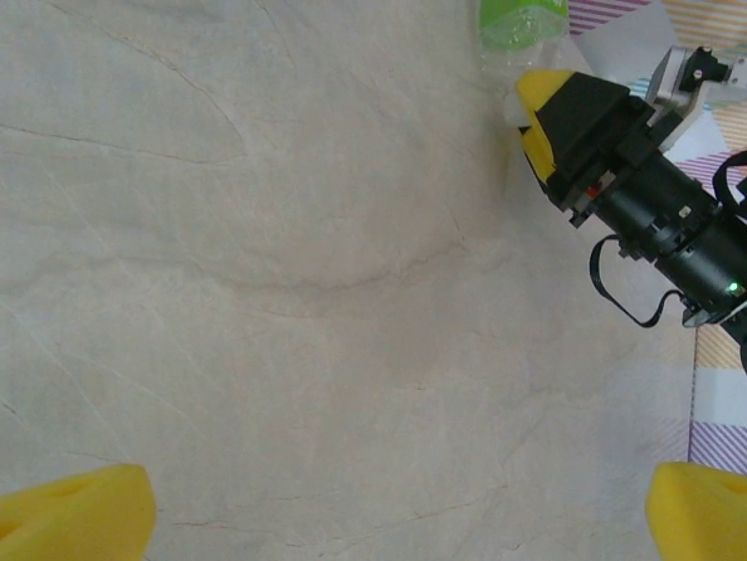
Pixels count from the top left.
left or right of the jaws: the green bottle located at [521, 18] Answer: Right
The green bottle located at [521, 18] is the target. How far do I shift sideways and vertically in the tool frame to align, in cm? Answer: 8.8 centimetres right / 10.1 centimetres up
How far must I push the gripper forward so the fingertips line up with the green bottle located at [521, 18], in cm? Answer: About 32.5 centimetres
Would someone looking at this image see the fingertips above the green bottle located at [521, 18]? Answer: No
